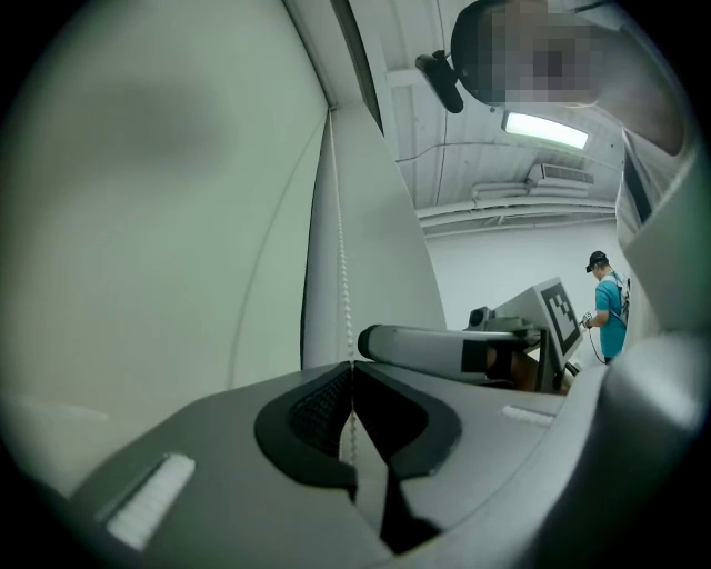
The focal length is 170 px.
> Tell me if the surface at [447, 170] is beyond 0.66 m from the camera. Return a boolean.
true
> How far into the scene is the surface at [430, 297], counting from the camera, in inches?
around 9.4 in
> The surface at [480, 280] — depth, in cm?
around 171.5 cm
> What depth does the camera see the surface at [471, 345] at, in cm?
around 8.8 cm
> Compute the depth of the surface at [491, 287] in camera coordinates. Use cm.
around 165.6 cm
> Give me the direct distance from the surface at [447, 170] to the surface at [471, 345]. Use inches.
around 82.9 in
